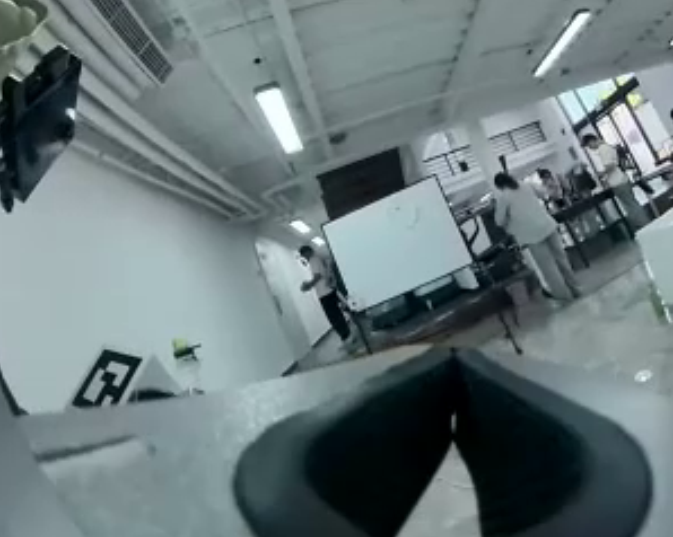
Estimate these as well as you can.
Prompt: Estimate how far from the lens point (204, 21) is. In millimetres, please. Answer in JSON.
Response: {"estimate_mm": 1914}

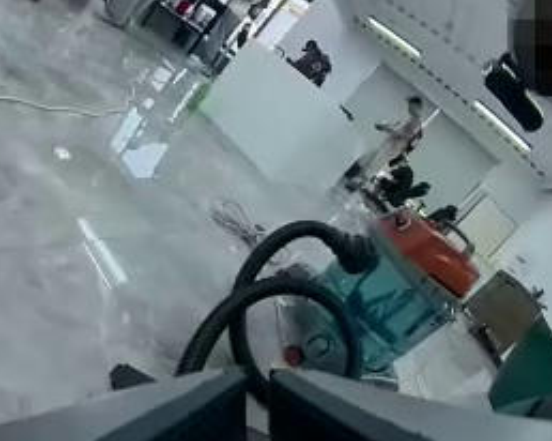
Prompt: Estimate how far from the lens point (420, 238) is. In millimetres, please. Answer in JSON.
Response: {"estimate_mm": 671}

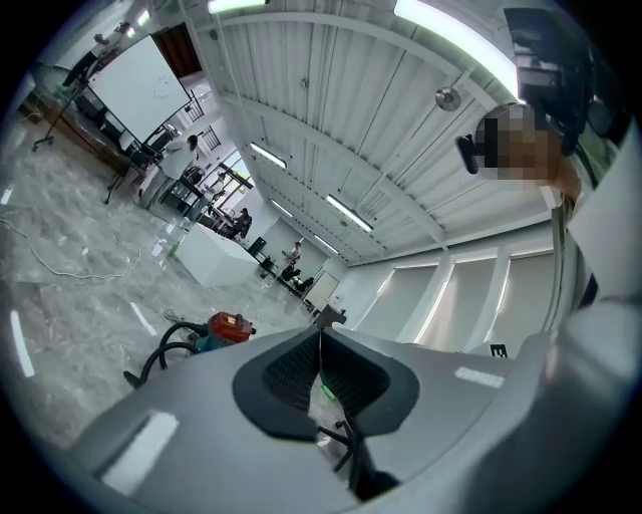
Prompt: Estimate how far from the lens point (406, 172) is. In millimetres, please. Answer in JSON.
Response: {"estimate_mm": 1817}

